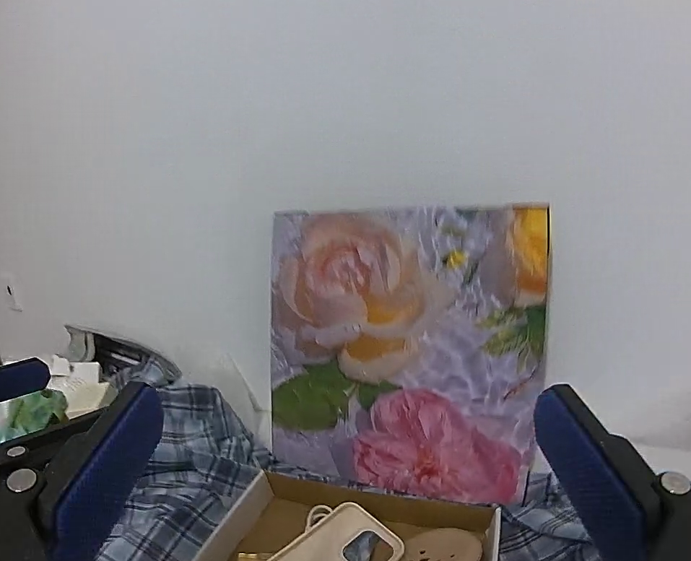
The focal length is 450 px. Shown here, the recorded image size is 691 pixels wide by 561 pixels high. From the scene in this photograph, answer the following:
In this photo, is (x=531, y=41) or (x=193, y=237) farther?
(x=193, y=237)

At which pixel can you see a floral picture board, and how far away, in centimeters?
[412,346], 42.7 centimeters

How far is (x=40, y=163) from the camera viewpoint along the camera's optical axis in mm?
699

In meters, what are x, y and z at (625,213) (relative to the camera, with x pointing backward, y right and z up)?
(-0.378, 0.282, 0.064)

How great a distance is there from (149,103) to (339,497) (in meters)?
0.56

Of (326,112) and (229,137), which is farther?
(229,137)

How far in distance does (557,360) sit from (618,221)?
0.17 metres

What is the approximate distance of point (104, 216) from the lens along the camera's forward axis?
25.76 inches

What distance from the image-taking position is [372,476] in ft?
1.48

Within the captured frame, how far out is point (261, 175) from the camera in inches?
20.42

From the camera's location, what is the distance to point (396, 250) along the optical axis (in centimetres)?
43.1

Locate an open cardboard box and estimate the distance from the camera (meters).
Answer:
(261, 534), 0.387 meters

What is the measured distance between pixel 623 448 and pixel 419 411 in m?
0.36

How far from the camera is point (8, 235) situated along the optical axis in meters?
0.82

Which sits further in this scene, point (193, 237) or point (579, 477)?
point (193, 237)

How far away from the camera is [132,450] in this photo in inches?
3.46

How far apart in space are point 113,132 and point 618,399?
79.2cm

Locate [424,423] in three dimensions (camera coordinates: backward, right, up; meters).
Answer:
(-0.424, 0.079, -0.143)

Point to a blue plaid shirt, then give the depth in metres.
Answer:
[174, 469], 0.479 metres

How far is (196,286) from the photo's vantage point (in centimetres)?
61.3
